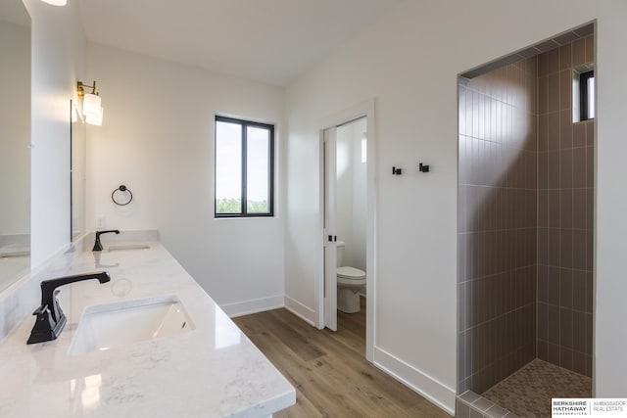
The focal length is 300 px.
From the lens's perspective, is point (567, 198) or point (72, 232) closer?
point (72, 232)

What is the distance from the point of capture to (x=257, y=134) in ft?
12.1

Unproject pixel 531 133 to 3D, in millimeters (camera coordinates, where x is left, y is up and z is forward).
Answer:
(-1745, 604, 2439)

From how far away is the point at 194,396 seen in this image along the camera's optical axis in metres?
0.61

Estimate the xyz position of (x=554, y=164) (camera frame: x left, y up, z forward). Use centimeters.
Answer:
(-193, 35, 244)

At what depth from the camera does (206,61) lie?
3068 millimetres

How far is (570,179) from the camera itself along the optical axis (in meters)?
2.36

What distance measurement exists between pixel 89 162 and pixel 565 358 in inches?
169

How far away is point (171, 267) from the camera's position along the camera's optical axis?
1752 millimetres

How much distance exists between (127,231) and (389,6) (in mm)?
2913

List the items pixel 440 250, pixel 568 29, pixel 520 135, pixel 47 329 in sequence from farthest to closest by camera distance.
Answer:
pixel 520 135 > pixel 440 250 > pixel 568 29 > pixel 47 329

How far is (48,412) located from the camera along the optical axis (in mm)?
565

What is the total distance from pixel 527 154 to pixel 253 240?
277cm

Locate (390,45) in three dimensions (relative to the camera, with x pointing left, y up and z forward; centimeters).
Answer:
(-57, 121, 225)

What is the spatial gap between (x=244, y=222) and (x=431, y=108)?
233 cm

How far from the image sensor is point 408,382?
82.3 inches

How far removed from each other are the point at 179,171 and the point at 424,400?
9.46 feet

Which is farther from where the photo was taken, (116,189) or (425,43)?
(116,189)

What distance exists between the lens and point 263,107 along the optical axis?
3590 mm

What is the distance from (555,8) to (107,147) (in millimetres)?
3330

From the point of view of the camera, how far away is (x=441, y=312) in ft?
6.19

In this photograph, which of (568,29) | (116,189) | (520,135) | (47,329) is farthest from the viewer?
(116,189)
